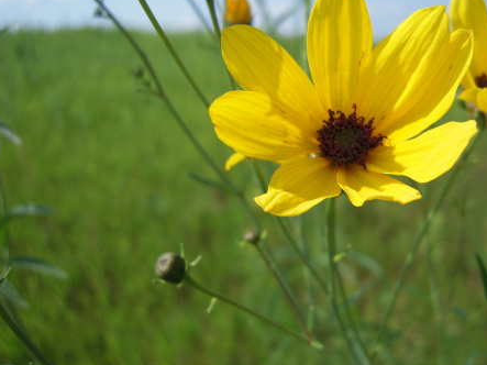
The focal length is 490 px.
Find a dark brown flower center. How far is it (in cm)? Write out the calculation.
Position in the image: (347, 137)
Endpoints: (318, 134), (382, 142)
Size in the image = sqrt((382 - 318)^2 + (142 - 134)^2) = 64 px
Real size: about 1.2 cm
Depth = focal length * real size / size in the image = 490 * 1.2 / 64 = 9.2 cm
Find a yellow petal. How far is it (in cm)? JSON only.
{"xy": [339, 42], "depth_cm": 8.6}
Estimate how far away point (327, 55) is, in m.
0.09
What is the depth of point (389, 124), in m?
0.09
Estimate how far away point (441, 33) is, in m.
0.08
